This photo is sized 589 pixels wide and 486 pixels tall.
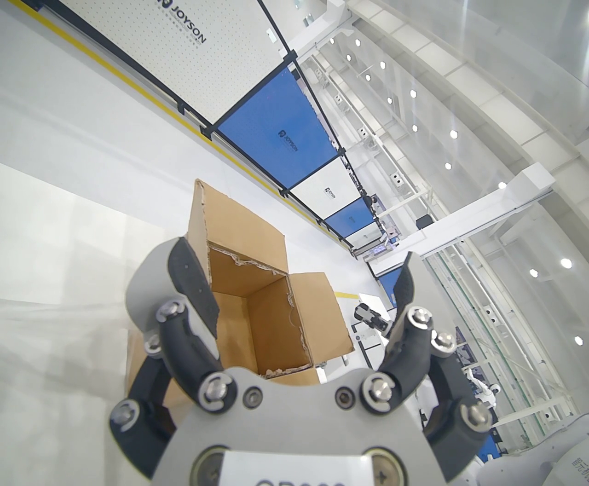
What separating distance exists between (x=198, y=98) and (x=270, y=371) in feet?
7.507

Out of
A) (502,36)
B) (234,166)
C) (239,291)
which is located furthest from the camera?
(502,36)

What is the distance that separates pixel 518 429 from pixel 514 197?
5.801 meters

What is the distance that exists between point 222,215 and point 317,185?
3.115 metres

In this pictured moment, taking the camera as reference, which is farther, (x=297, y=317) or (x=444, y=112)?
(x=444, y=112)

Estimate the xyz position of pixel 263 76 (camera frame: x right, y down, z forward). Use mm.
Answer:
(-310, -1525, 1950)

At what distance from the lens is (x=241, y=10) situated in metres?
1.514

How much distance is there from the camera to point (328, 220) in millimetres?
4295

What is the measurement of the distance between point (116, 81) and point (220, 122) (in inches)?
34.56

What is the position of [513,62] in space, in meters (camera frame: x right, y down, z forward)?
(4.334, -3.636, 3.813)

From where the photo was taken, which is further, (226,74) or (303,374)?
(226,74)

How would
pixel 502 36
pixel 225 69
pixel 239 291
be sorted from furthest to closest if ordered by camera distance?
pixel 502 36
pixel 225 69
pixel 239 291

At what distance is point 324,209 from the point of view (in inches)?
156.10

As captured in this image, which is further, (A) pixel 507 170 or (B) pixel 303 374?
(A) pixel 507 170

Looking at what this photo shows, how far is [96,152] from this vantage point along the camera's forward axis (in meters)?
1.123

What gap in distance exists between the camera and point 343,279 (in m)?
3.970

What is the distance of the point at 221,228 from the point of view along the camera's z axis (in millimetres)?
429

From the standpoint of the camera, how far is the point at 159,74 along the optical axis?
5.501 ft

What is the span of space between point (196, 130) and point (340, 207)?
106.21 inches

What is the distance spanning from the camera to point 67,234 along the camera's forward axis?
1.164 feet

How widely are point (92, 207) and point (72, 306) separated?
0.654 ft

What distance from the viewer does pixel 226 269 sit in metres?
0.490

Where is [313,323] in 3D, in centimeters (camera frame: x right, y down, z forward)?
(4.1, 19.8, 54.3)
